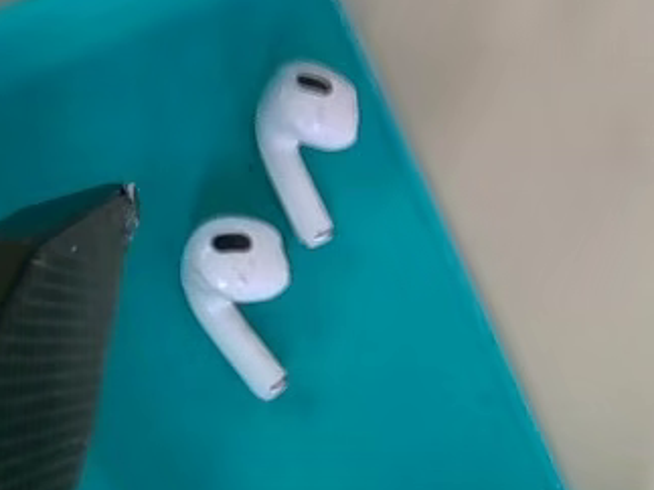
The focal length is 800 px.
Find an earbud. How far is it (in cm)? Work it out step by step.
Location: (308, 100)
Edges: (285, 208), (321, 67)
Size in pixels = √((321 − 285)² + (208 − 67)²) = 146 px
Physical size ≈ 2.8 cm
Distance = focal length × physical size ÷ size in pixels = 800 × 2.8 ÷ 146 = 15.3 cm
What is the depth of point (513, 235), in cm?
15.9
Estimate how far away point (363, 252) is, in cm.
16.1
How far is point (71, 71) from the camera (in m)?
0.156
